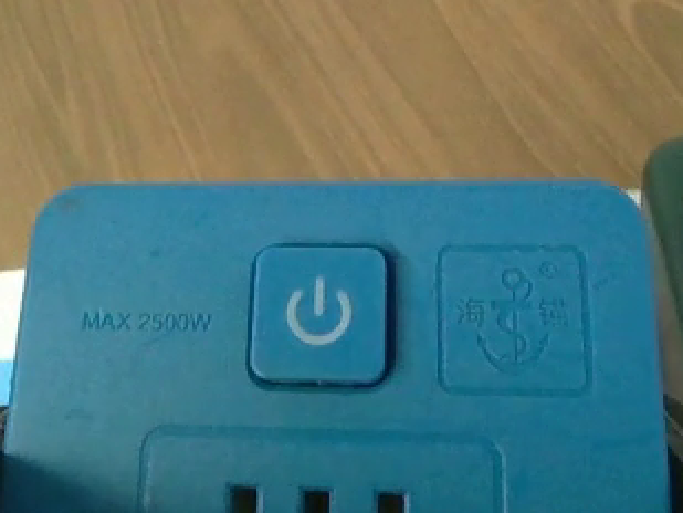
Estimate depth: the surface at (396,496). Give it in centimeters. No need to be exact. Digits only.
8
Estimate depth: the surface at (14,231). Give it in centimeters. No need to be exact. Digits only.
33
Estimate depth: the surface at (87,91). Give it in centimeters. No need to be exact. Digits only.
36
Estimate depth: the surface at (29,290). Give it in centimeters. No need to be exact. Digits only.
8
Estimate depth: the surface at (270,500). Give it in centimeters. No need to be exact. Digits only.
8
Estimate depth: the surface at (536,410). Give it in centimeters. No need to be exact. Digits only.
8
